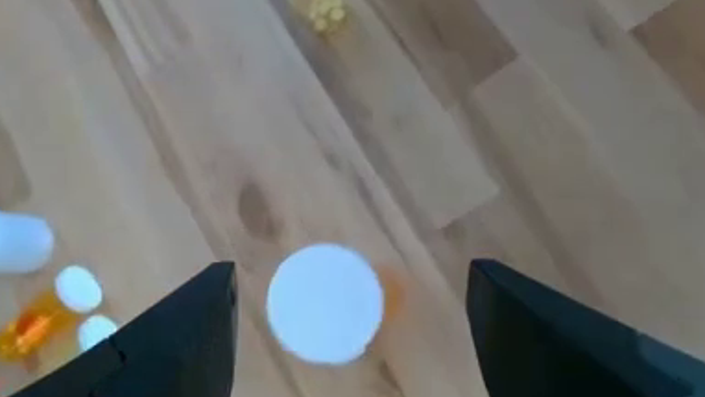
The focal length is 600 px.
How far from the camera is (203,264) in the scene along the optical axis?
1.034 feet

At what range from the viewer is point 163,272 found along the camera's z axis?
1.050 feet

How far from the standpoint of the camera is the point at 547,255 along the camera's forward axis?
27.7cm

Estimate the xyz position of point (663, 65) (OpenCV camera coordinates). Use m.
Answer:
(0.139, -0.060, 0.277)

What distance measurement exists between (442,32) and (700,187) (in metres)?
0.135

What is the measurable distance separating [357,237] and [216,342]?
213 millimetres

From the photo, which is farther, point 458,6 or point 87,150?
point 87,150

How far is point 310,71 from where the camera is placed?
316 mm

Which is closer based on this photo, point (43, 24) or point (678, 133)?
point (678, 133)

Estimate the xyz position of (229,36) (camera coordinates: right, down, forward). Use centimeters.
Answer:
(-6.9, -9.2, 33.0)

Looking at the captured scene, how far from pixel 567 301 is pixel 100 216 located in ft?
0.986

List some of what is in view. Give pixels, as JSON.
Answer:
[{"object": "white cap", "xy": [323, 301]}]

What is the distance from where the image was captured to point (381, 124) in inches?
11.94

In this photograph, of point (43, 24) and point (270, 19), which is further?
point (43, 24)

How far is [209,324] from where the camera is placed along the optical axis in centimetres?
8.2

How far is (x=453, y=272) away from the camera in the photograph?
0.286 metres

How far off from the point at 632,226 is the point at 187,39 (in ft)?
0.817

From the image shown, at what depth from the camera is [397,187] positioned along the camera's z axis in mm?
297
